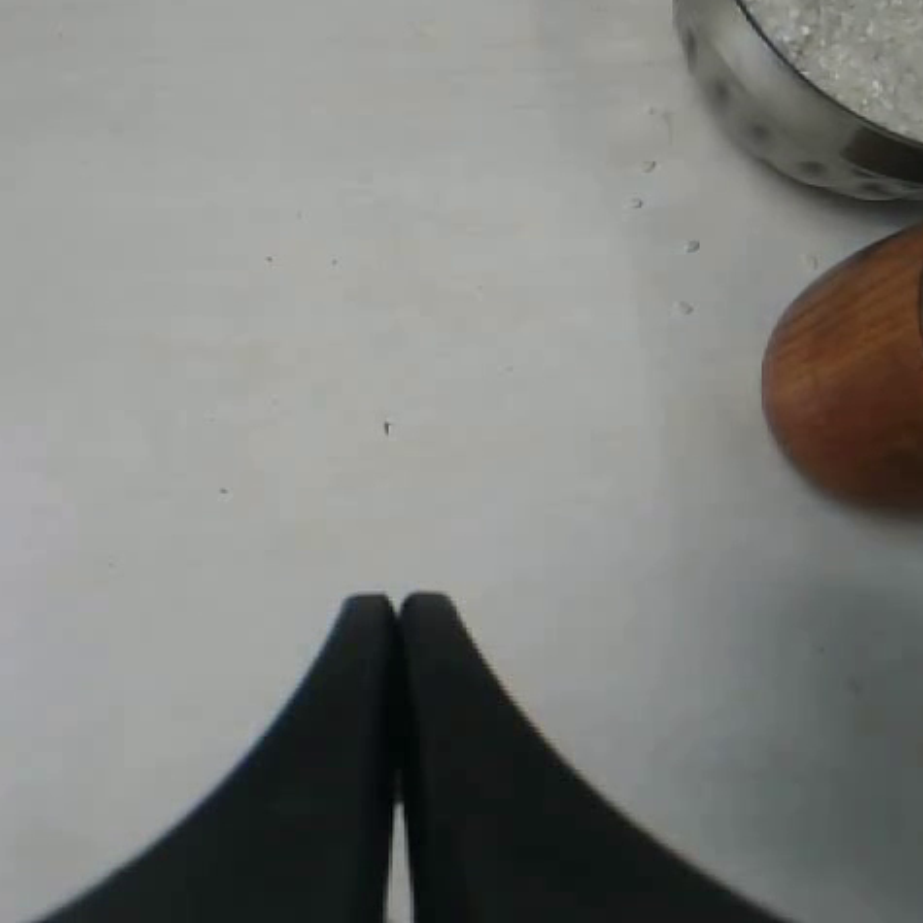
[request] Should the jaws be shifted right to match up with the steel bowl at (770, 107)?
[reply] Yes.
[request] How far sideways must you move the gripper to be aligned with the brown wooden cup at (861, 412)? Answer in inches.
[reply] 4.5 inches right.
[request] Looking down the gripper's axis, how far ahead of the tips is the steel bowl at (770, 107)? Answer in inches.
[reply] 6.7 inches.
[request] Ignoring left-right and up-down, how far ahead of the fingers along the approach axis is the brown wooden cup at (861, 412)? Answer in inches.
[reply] 4.7 inches.
